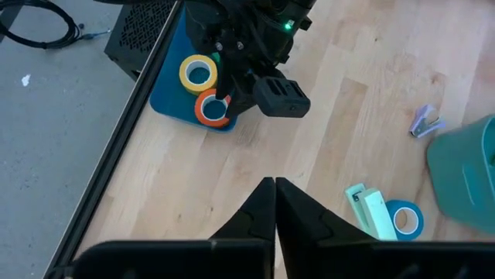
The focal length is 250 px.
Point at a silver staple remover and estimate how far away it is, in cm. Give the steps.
Location: (425, 122)
Opposite edges: (418, 109), (429, 133)
Span in the image = √((429 − 418)² + (133 − 109)²) = 26 px
Physical span ≈ 4.7 cm
Depth = focal length × physical span / span in the image = 250 × 4.7 / 26 = 45.2 cm
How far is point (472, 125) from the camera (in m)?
0.358
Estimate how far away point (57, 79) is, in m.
1.229
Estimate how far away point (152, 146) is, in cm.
40.8
